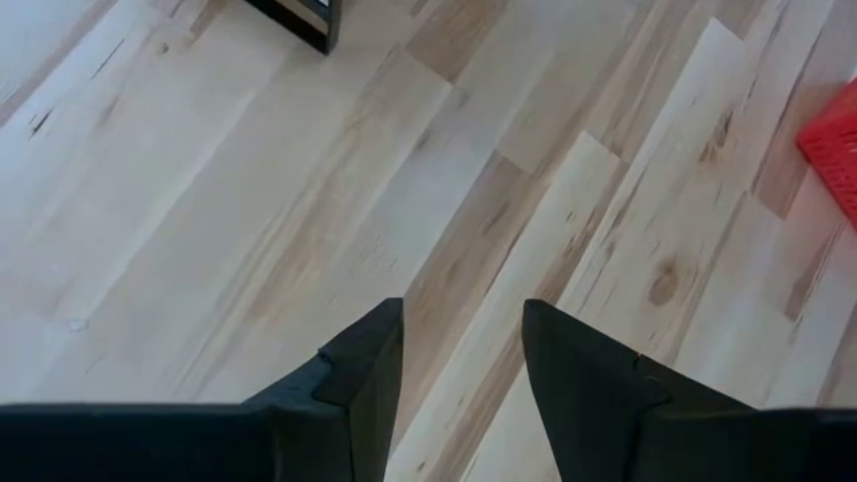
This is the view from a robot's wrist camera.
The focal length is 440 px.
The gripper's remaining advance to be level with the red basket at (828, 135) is 0.228 metres.
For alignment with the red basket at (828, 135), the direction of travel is right.
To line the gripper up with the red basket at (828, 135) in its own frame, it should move 0.280 metres to the right and 0.023 metres up.
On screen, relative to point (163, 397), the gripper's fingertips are higher.
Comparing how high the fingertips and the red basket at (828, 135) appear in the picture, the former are lower.
